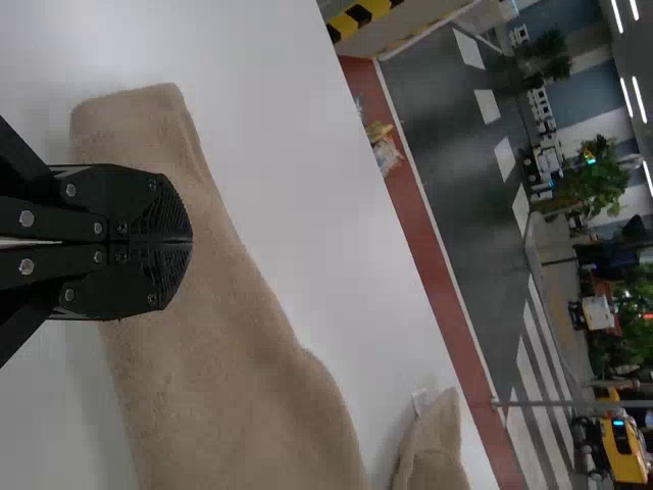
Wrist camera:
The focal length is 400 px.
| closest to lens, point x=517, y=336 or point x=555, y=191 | Point x=517, y=336 |
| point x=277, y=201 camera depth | 0.3 m |
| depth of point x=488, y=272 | 4.1 m |
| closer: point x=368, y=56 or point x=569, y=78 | Point x=368, y=56 |
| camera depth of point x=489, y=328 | 3.6 m |
